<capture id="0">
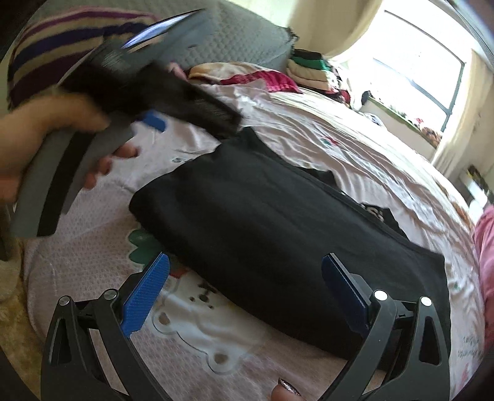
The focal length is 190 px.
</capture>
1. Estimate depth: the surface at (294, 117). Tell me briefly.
53.1 centimetres or so.
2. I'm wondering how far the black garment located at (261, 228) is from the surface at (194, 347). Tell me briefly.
Best guess: 10.6 centimetres.
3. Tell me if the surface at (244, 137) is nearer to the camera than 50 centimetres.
yep
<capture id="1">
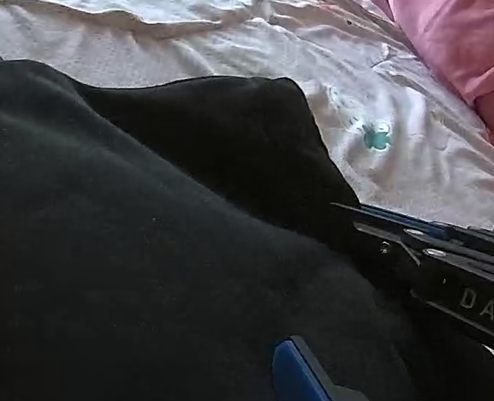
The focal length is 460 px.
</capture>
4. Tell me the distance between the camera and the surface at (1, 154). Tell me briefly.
The surface at (1, 154) sits about 12.4 centimetres away.
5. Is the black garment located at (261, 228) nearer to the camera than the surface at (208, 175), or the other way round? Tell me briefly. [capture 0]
The black garment located at (261, 228), it seems.
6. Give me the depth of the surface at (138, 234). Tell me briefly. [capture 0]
Estimated at 14.5 centimetres.
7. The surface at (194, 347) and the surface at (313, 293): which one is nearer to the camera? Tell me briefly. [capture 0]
Pretty sure it's the surface at (194, 347).
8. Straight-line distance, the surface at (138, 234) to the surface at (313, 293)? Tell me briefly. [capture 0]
Estimated: 15.1 centimetres.
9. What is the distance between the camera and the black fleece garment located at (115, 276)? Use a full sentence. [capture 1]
The camera is 11.6 centimetres from the black fleece garment located at (115, 276).
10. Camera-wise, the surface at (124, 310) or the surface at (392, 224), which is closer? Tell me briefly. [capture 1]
The surface at (124, 310) is closer to the camera.
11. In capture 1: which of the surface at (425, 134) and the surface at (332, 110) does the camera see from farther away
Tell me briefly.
The surface at (425, 134), by depth.
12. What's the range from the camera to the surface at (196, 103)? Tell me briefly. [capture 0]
The camera is 11.1 centimetres from the surface at (196, 103).
